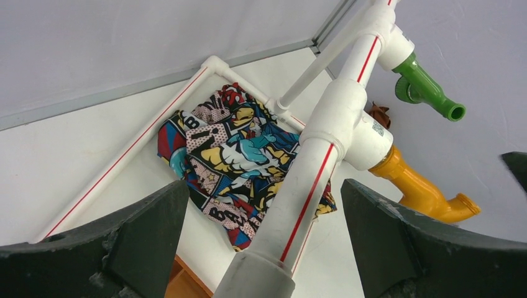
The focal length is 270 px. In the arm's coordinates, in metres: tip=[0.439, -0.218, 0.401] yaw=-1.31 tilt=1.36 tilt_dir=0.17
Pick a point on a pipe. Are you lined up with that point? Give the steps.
Pipe: at (304, 186)
Going straight down, the gripper lands at: (180, 252)
Gap right in the picture ≈ 0.024 m
Gap up in the picture ≈ 0.000 m
Picture right, in the arm's axes = (cos(yaw), sin(yaw)) = (cos(-1.31), sin(-1.31)) = (0.258, -0.966)
Picture up, in the arm's axes = (-sin(yaw), cos(yaw)) = (0.966, 0.258)
Move = gap right * picture right + gap up * picture up = 0.024 * (0.258, -0.966) + 0.000 * (0.966, 0.258) = (0.006, -0.023) m
Goal = tip + move = (0.439, -0.218) + (0.006, -0.023) = (0.445, -0.241) m
Distance to move = sqrt(0.006^2 + (-0.023)^2) = 0.024 m
Lined up (within 0.02 m)? 0.024 >= 0.02, so no
